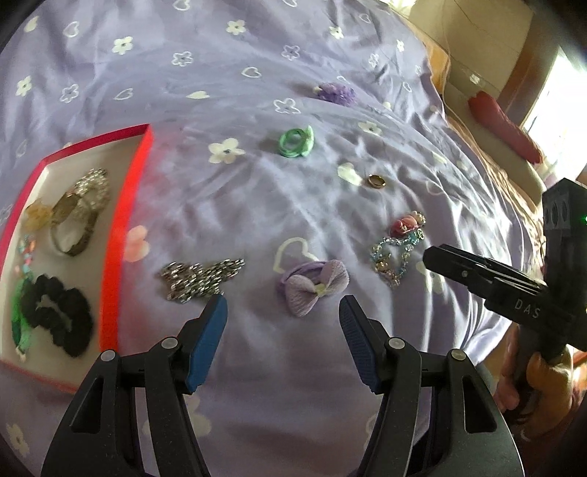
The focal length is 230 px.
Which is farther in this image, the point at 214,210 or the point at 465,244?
the point at 465,244

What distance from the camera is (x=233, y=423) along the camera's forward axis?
96 millimetres

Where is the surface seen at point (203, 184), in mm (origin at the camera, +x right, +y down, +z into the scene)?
(-80, -57, 210)

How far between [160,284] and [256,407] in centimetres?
11.1

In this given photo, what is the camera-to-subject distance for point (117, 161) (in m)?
0.21

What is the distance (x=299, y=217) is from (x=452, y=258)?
136 millimetres

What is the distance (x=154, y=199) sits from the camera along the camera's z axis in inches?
7.60

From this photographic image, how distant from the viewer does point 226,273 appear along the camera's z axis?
0.547 feet

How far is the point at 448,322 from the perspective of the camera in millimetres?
156

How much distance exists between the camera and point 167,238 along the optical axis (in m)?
0.17

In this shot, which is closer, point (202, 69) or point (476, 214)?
point (476, 214)

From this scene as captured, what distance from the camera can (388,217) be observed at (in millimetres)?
225

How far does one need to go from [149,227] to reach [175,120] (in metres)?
0.17

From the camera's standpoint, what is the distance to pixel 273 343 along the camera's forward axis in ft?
0.45

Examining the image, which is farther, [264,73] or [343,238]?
[264,73]

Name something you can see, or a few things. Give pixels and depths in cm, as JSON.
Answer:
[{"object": "bedspread", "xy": [219, 73], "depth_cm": 33.0}]

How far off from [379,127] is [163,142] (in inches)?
13.41

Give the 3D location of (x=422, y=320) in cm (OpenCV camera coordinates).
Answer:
(11.8, 6.7, 15.7)
